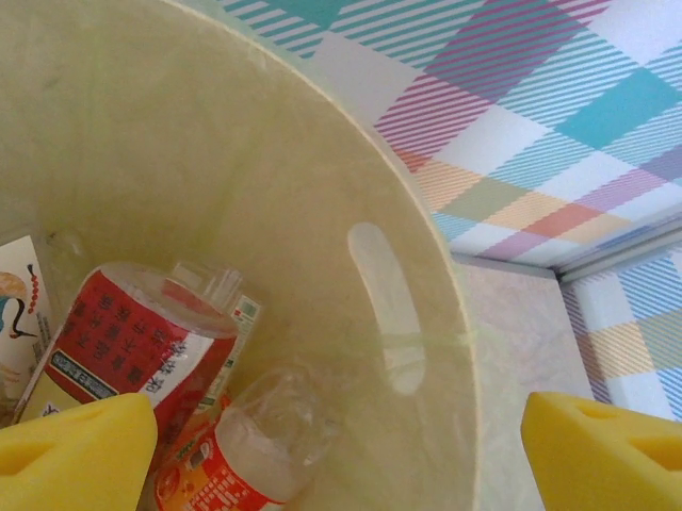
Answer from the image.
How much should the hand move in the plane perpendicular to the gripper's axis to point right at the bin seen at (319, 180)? Left: 9 mm and up: 13 mm.
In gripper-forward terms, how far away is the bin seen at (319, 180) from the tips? 143 mm.
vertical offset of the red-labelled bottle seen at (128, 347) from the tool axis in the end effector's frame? Down: 35 mm.
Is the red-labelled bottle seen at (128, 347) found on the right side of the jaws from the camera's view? No.
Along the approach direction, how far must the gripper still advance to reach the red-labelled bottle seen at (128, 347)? 68 mm.
